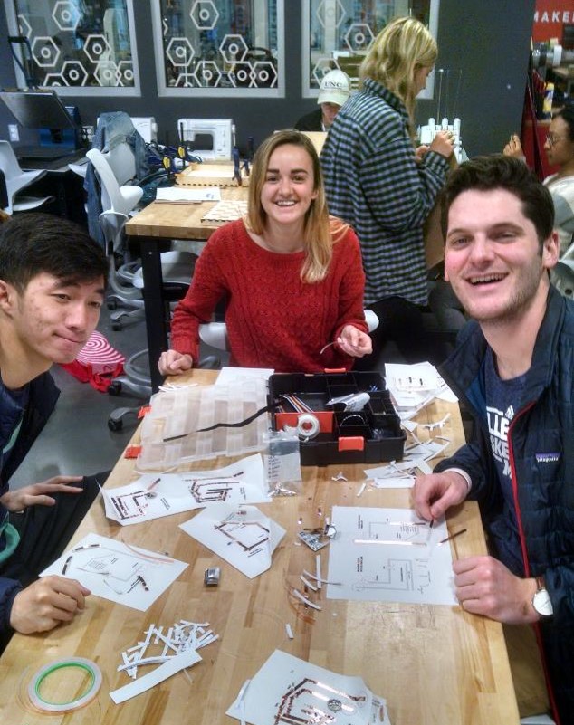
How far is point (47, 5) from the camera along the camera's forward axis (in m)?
5.45

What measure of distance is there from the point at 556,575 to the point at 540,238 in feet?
2.02

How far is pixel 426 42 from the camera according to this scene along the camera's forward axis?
246 centimetres

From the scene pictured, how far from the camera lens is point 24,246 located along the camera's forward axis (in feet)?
4.02

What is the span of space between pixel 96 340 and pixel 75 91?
2.86 m

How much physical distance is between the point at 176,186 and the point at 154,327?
3.37 feet

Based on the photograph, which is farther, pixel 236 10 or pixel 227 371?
pixel 236 10

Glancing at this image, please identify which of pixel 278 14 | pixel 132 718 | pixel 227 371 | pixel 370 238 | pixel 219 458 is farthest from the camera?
pixel 278 14

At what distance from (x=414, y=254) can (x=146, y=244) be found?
1155mm

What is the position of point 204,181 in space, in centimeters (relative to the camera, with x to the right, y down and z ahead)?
(-47, -103, 374)

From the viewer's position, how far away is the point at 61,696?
92 cm

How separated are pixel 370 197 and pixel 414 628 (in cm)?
184

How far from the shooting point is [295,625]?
1.04 metres

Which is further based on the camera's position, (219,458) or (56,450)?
(56,450)

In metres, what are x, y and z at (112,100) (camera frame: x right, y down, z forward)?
(-1.45, -2.18, 5.51)

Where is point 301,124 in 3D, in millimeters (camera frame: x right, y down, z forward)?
(115, -1832, 5078)

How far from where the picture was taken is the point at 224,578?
113 cm

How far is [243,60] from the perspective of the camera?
5.41m

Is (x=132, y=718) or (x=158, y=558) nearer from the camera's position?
(x=132, y=718)

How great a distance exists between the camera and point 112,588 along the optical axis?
1.11 m

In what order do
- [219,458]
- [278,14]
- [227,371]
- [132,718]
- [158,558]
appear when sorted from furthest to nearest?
[278,14]
[227,371]
[219,458]
[158,558]
[132,718]

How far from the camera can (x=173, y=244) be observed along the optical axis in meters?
3.52

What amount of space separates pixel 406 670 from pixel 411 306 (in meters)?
1.92
